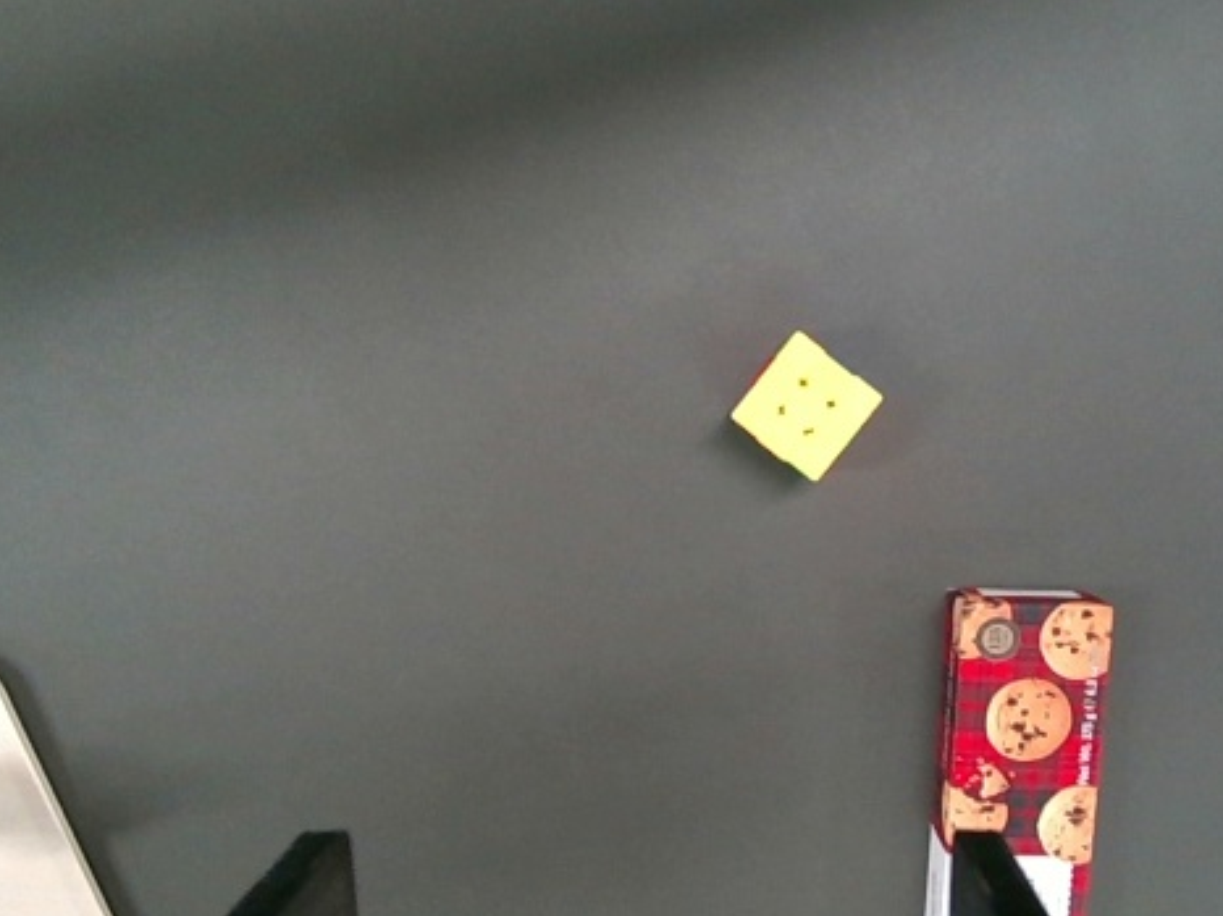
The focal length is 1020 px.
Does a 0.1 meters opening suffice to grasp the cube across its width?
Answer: Yes
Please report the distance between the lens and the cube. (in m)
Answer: The z-distance from the camera to the cube is 0.517 meters.
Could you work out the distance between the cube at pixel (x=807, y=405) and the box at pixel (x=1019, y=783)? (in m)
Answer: A string stretched from the cube to the box would measure 0.246 meters.
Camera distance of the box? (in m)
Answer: The box is at a depth of 0.565 meters.
